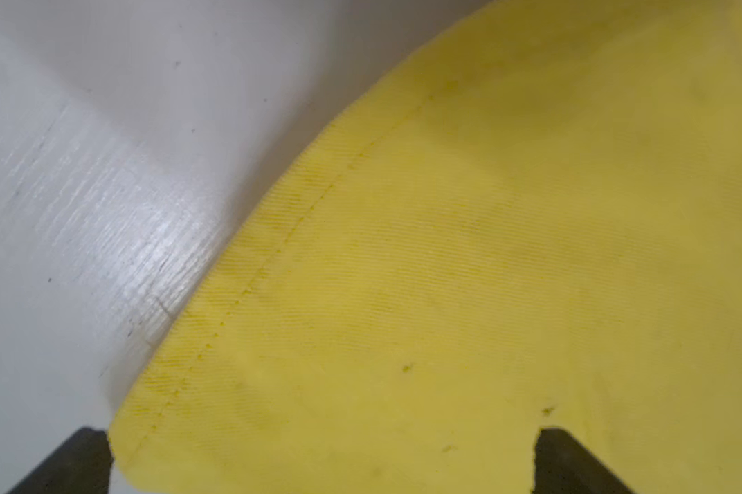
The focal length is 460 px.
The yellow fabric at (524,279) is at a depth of 146 mm.
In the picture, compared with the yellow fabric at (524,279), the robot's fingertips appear lower.
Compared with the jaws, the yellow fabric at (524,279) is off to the right.
